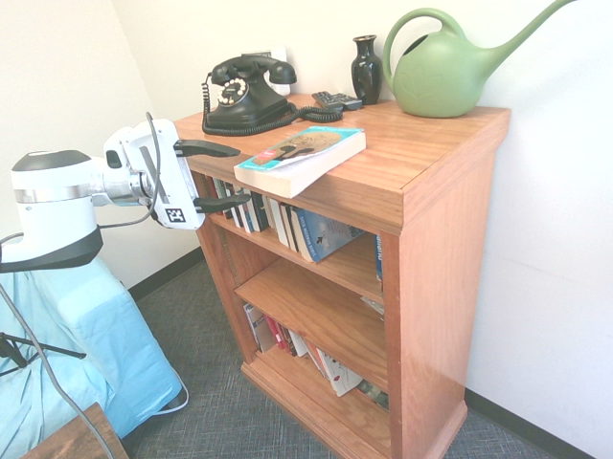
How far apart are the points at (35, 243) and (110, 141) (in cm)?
18.2
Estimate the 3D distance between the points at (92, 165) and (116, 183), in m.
0.047
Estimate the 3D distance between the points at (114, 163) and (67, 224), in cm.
11.4
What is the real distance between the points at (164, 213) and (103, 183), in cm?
10.5
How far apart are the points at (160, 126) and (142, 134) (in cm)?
2.9
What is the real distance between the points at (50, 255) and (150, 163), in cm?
19.6
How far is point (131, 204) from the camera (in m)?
0.629
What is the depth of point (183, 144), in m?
0.584
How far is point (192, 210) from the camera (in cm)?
65.1
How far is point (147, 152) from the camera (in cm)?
58.1
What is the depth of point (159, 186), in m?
0.627
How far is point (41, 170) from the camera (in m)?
0.525
